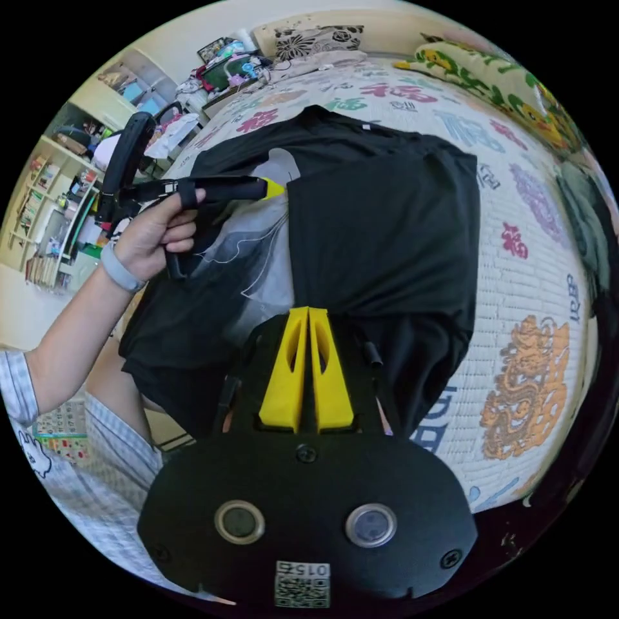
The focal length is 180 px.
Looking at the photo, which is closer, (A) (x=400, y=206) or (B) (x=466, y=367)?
(B) (x=466, y=367)

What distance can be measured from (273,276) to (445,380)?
184 millimetres

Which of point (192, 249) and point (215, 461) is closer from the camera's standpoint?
point (215, 461)

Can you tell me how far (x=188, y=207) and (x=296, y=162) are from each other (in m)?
0.159

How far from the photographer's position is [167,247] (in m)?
0.161

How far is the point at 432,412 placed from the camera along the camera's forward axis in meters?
0.119

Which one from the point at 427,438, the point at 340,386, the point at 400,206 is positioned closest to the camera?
the point at 340,386

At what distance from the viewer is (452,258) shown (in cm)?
13.1

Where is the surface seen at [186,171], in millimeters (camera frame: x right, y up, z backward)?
(-332, 383, -326)

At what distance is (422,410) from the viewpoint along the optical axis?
0.121 metres

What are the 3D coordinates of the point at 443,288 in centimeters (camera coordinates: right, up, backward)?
(11.6, 2.2, -13.1)

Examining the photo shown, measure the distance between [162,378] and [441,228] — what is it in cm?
40.3

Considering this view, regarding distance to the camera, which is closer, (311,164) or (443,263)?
(443,263)

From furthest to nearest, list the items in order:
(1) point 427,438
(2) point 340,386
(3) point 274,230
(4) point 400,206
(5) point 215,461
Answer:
(3) point 274,230 → (4) point 400,206 → (1) point 427,438 → (2) point 340,386 → (5) point 215,461

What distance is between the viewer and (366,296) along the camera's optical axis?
151 mm

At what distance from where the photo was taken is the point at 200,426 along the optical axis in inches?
7.26

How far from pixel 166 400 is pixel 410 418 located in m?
0.315

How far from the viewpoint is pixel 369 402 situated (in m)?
0.062

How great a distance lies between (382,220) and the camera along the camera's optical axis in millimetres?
153

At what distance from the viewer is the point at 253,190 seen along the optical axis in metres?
0.161

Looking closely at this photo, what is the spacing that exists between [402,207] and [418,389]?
16.9cm

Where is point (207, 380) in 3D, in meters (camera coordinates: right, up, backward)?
(-0.121, -0.077, -0.185)

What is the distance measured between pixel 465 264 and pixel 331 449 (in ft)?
0.602
